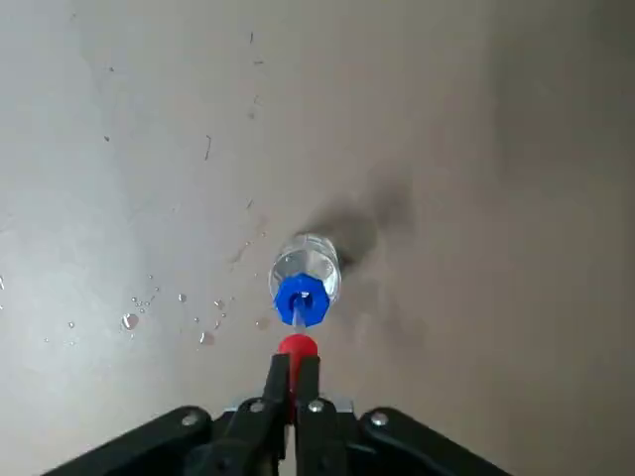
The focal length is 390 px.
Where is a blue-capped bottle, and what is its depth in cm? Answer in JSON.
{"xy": [305, 277], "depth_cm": 25.0}
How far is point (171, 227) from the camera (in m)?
0.343
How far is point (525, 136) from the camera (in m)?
0.331
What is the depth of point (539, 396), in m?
0.391
